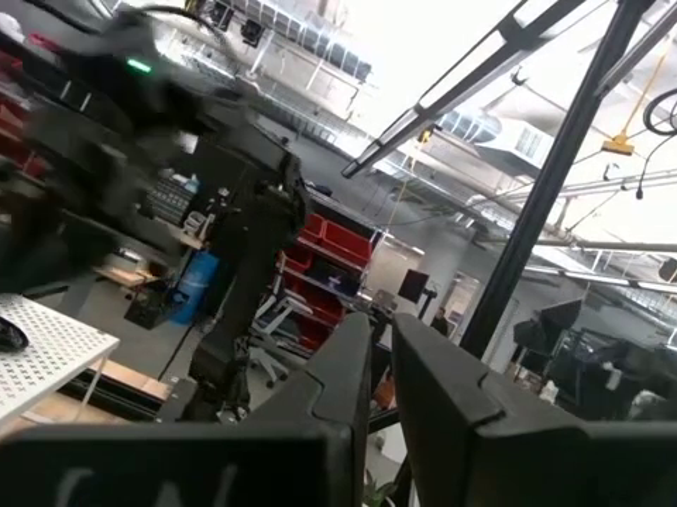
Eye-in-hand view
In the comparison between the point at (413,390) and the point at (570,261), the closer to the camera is the point at (413,390).
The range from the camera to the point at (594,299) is 14.9 feet.
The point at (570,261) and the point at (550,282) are 1.0 feet apart.
